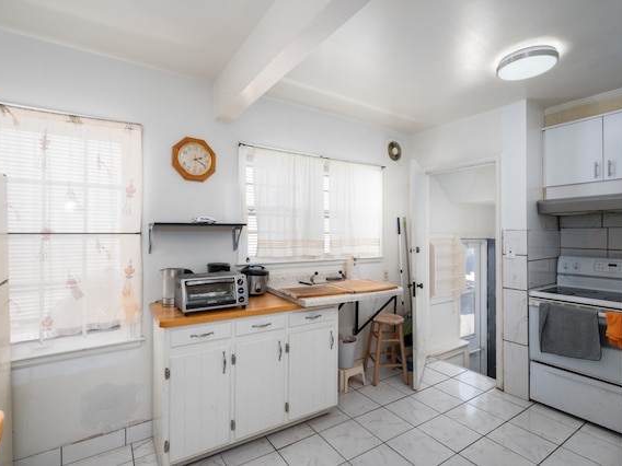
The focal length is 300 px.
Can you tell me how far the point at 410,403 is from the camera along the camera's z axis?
2.78 m

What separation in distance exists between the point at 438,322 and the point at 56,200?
13.5 feet

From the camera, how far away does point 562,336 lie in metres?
2.57

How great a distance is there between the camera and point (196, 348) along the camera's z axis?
6.33ft

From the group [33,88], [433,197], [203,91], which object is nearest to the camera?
[33,88]

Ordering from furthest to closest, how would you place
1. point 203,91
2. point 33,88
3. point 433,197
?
point 433,197 > point 203,91 > point 33,88

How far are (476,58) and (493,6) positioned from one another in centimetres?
55

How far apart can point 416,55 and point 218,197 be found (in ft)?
6.00

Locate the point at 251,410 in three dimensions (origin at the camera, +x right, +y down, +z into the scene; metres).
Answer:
(-0.42, 1.24, 2.11)

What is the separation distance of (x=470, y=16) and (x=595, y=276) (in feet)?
8.49

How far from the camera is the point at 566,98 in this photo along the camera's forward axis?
2838mm

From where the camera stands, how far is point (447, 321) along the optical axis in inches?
160

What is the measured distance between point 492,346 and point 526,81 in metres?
3.67

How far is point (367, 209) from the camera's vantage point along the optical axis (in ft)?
11.4

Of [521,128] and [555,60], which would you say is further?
[521,128]

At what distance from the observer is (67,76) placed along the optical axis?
197cm

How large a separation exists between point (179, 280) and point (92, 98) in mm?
1396

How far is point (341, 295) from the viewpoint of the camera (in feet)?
7.98

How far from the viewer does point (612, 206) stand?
245cm

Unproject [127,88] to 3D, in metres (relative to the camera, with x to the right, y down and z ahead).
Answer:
(-1.34, -1.06, 2.18)

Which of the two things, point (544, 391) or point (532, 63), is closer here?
point (532, 63)

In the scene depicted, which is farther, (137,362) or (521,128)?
(521,128)

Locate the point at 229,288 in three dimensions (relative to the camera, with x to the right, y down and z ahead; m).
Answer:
(-0.58, 0.39, 2.13)
